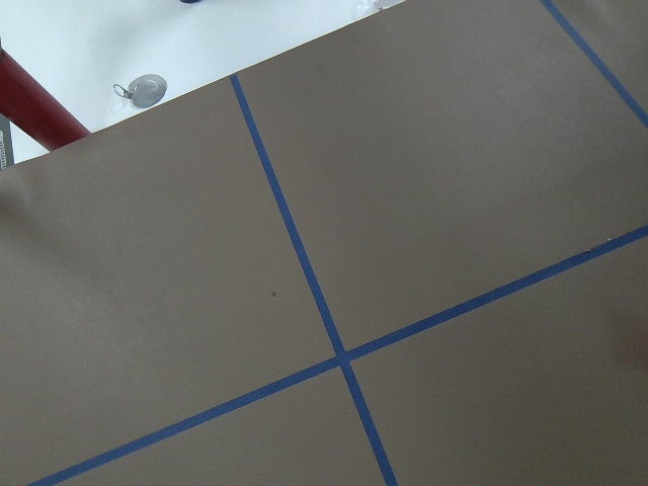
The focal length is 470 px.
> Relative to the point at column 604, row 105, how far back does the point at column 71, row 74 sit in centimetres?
25.2 centimeters
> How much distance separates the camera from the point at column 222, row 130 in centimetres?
57.7 centimeters
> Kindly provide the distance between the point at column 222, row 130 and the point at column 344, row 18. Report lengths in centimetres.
29.4 centimeters
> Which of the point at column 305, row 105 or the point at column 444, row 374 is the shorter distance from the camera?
The point at column 444, row 374
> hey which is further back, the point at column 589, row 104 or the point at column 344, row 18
The point at column 344, row 18
